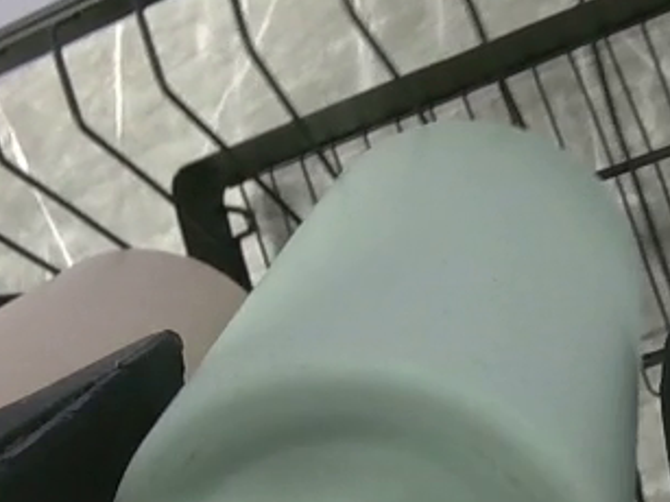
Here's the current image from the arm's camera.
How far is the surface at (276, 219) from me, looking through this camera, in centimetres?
approximately 46.6 cm

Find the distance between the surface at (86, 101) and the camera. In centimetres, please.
approximately 51.0 cm

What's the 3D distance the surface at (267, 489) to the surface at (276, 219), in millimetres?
approximately 371 mm

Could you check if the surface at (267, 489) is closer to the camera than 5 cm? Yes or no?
no

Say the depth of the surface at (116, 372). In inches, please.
approximately 5.1 in

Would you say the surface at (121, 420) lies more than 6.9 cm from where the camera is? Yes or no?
yes

